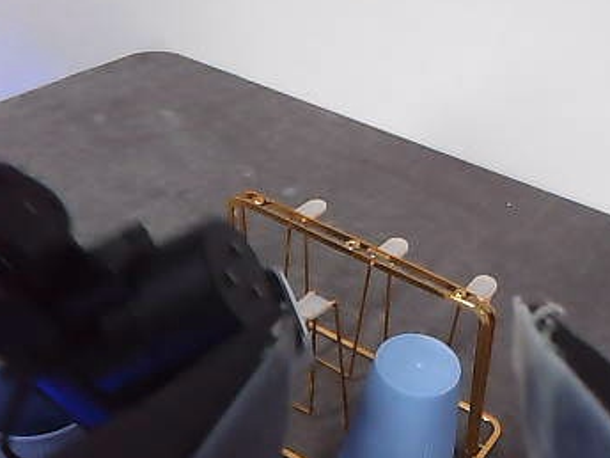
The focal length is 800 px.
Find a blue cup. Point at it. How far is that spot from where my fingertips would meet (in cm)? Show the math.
Where the fingertips would meet: pixel (419, 325), depth ≈ 13.4 cm
Blue cup: pixel (396, 457), depth ≈ 50.2 cm
Ahead = object depth - fingertip depth = 50.2 - 13.4 = 36.8 cm
Right of the fingertips ≈ -1.5 cm
Down from the fingertips ≈ 15.3 cm
Straight-line distance = √(ahead² + right² + down²) = √(36.8² + (-1.5)² + 15.3²) = 39.9 cm
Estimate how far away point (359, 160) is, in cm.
99.2
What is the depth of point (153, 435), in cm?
8.5
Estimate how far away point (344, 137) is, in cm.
103.6
